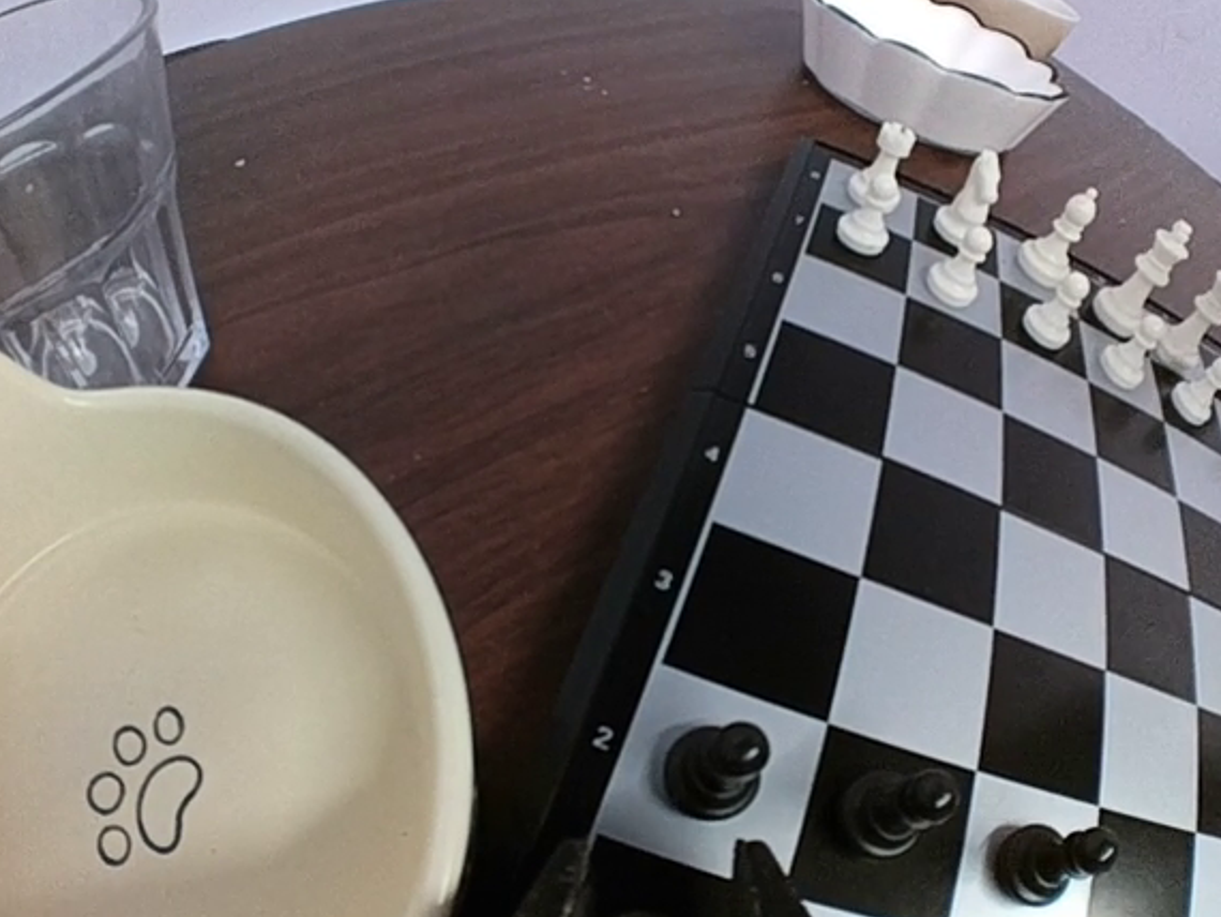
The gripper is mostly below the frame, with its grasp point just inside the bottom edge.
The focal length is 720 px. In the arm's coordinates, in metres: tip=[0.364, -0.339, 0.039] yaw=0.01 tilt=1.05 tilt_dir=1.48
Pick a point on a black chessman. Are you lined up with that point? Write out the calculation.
Black chessman: at (712, 772)
Where the gripper would land, going straight down: (654, 879)
Offset right in the picture ≈ 0.006 m
Offset up in the picture ≈ 0.015 m
Picture right, in the arm's axes = (cos(yaw), sin(yaw)) = (cos(0.01), sin(0.01)) = (1.000, 0.010)
Picture up, in the arm's axes = (-sin(yaw), cos(yaw)) = (-0.010, 1.000)
Move = offset right × picture right + offset up × picture up = 0.006 × (1.000, 0.010) + 0.015 × (-0.010, 1.000) = (0.006, 0.015) m
New position = tip + move = (0.364, -0.339) + (0.006, 0.015) = (0.370, -0.324) m
Distance to move = √(0.006² + 0.015²) = 0.016 m
Lined up (within 0.02 m)? 0.016 < 0.02, so yes
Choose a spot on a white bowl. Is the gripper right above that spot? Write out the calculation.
White bowl: at (907, 58)
Where the gripper would land, going straight down: (654, 879)
Offset right in the picture ≈ 0.098 m
Offset up in the picture ≈ 0.285 m
Picture right, in the arm's axes = (cos(yaw), sin(yaw)) = (cos(0.01), sin(0.01)) = (1.000, 0.010)
Picture up, in the arm's axes = (-sin(yaw), cos(yaw)) = (-0.010, 1.000)
Move = offset right × picture right + offset up × picture up = 0.098 × (1.000, 0.010) + 0.285 × (-0.010, 1.000) = (0.095, 0.286) m
New position = tip + move = (0.364, -0.339) + (0.095, 0.286) = (0.459, -0.053) m
Distance to move = √(0.095² + 0.286²) = 0.301 m
Lined up (within 0.02 m)? 0.301 ≥ 0.02, so no
